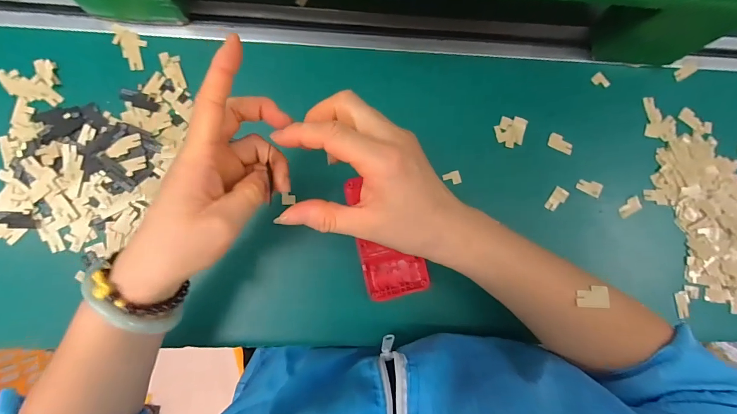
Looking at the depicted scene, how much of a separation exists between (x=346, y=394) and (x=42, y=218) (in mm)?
321

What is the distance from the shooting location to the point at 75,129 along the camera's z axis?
34.2 cm

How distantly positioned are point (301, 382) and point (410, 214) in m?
0.177

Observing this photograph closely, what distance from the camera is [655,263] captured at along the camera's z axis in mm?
399

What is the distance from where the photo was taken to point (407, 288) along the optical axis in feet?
1.163

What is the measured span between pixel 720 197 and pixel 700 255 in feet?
0.231

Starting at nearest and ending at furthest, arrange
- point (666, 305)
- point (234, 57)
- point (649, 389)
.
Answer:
point (234, 57), point (649, 389), point (666, 305)

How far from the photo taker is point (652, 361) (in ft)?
0.826

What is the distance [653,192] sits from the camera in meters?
0.399

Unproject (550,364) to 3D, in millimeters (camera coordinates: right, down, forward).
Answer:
(136, 118, 271)

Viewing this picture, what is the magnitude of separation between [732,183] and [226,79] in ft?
1.726

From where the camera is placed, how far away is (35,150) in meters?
0.336

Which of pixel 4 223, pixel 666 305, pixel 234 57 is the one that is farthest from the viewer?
pixel 666 305

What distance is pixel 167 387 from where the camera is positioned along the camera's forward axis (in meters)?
0.980

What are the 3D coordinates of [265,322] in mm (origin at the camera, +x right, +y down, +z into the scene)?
(-109, 121, 381)

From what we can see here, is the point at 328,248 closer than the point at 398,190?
No

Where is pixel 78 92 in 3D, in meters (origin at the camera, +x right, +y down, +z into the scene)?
(-0.278, -0.110, 0.347)

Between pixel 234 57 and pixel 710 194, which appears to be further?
pixel 710 194

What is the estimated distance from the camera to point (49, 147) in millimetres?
338

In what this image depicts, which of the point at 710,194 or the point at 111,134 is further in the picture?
the point at 710,194

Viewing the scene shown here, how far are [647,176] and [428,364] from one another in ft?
1.086

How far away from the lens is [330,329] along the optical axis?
0.384m

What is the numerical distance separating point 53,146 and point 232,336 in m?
0.246
